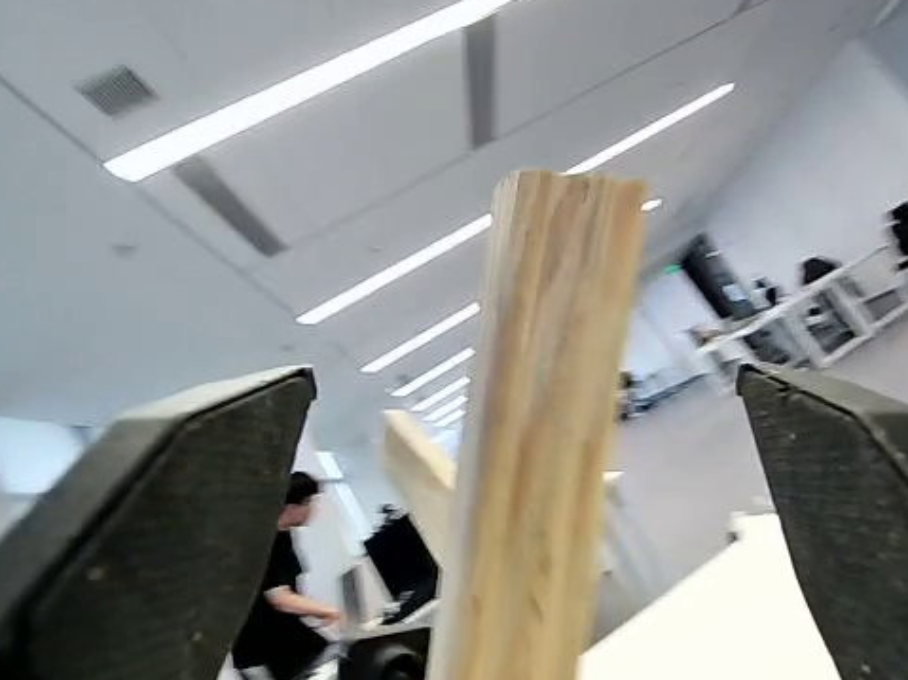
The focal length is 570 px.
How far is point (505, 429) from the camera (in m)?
0.092
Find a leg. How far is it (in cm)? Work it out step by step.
Pixel: (539, 476)
Edges: (457, 468), (601, 488)
Size in the image = sqrt((601 - 457)^2 + (488 - 468)^2) = 145 px
Real size: about 2.4 cm
Distance = focal length * real size / size in the image = 570 * 2.4 / 145 = 9.4 cm
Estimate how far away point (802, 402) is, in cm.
8.1
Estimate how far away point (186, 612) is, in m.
0.065
